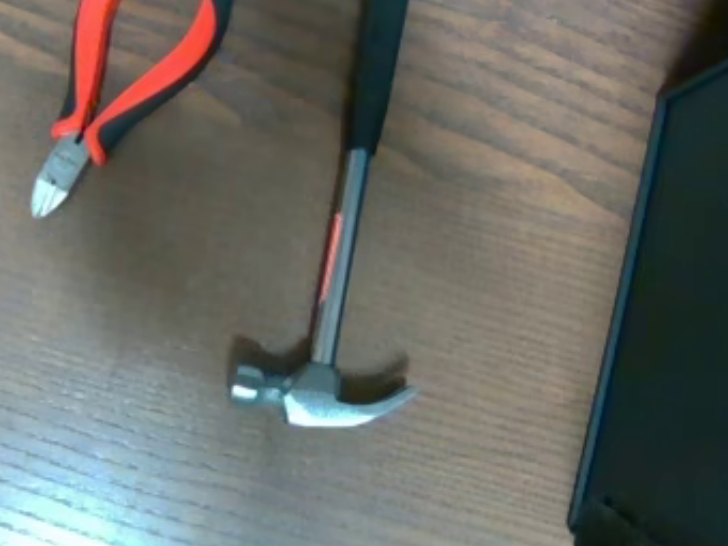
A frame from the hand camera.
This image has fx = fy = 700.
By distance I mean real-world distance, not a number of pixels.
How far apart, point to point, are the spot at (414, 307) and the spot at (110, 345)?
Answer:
Roughly 4.5 inches.
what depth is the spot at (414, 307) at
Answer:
I'd estimate 10.8 inches.
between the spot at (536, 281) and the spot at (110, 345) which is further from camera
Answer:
The spot at (536, 281) is further.
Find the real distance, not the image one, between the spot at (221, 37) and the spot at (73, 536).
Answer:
Estimated: 7.6 inches.
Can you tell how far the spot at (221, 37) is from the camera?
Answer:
The spot at (221, 37) sits about 10.3 inches away.
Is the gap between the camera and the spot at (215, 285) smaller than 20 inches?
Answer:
Yes
